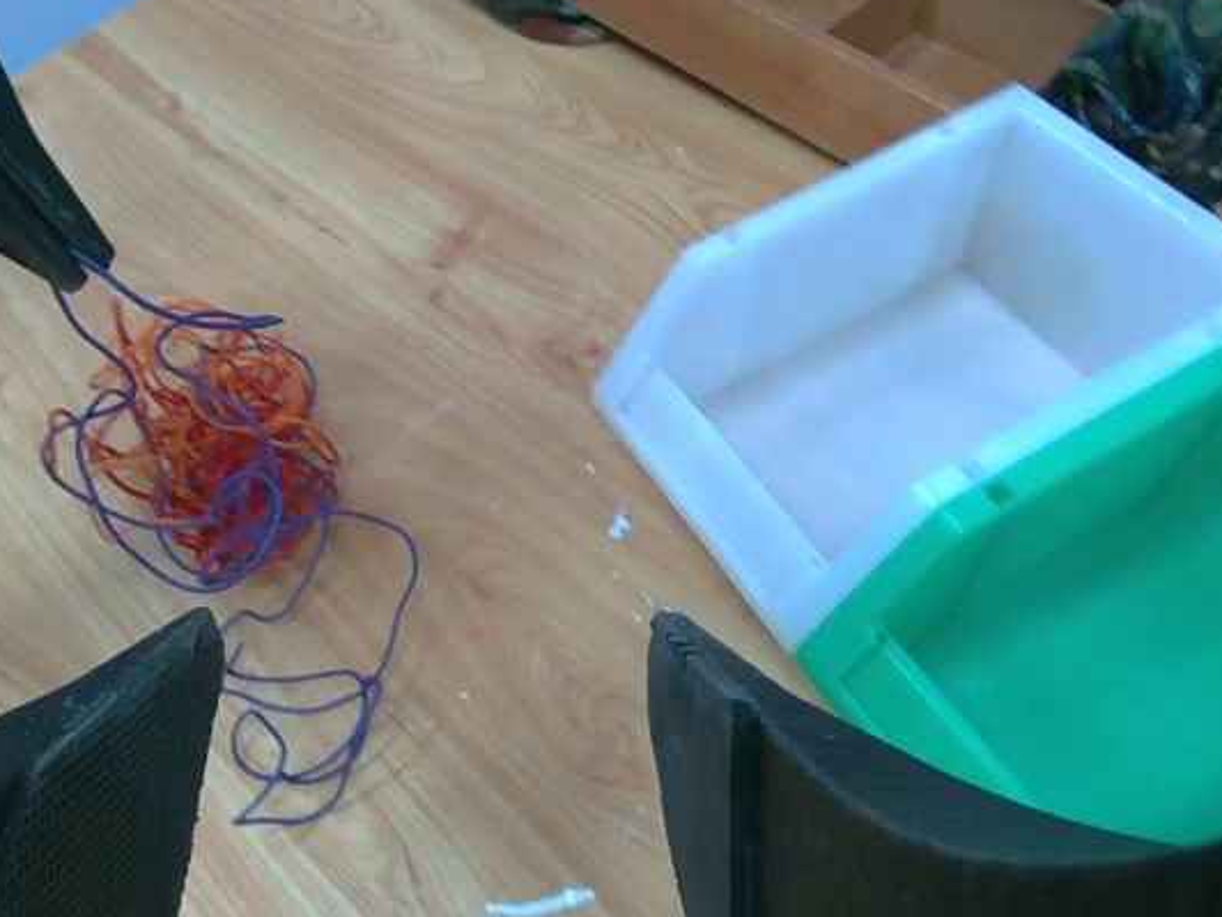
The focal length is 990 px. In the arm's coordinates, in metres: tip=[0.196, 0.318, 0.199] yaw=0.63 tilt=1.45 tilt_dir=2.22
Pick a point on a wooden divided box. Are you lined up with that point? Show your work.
Wooden divided box: at (853, 49)
Going straight down, the gripper lands at: (541, 904)
Error right in the image ≈ 0.144 m
Error up in the image ≈ 0.317 m
Image right, in the arm's axes = (cos(yaw), sin(yaw)) = (cos(0.63), sin(0.63)) = (0.808, 0.589)
Image up, in the arm's axes = (-sin(yaw), cos(yaw)) = (-0.589, 0.808)
Move = error right · image right + error up · image up = 0.144 · (0.808, 0.589) + 0.317 · (-0.589, 0.808) = (-0.070, 0.341) m
New position = tip + move = (0.196, 0.318) + (-0.070, 0.341) = (0.126, 0.659) m
Length of the move = √((-0.070)² + 0.341²) = 0.348 m
Lined up (within 0.02 m)? 0.348 ≥ 0.02, so no
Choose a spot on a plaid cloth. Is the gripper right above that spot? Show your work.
Plaid cloth: at (1151, 83)
Going straight down, the gripper lands at: (541, 904)
Error right in the image ≈ 0.242 m
Error up in the image ≈ 0.268 m
Image right, in the arm's axes = (cos(yaw), sin(yaw)) = (cos(0.63), sin(0.63)) = (0.808, 0.589)
Image up, in the arm's axes = (-sin(yaw), cos(yaw)) = (-0.589, 0.808)
Move = error right · image right + error up · image up = 0.242 · (0.808, 0.589) + 0.268 · (-0.589, 0.808) = (0.038, 0.359) m
New position = tip + move = (0.196, 0.318) + (0.038, 0.359) = (0.234, 0.677) m
Length of the move = √(0.038² + 0.359²) = 0.361 m
Lined up (within 0.02 m)? 0.361 ≥ 0.02, so no
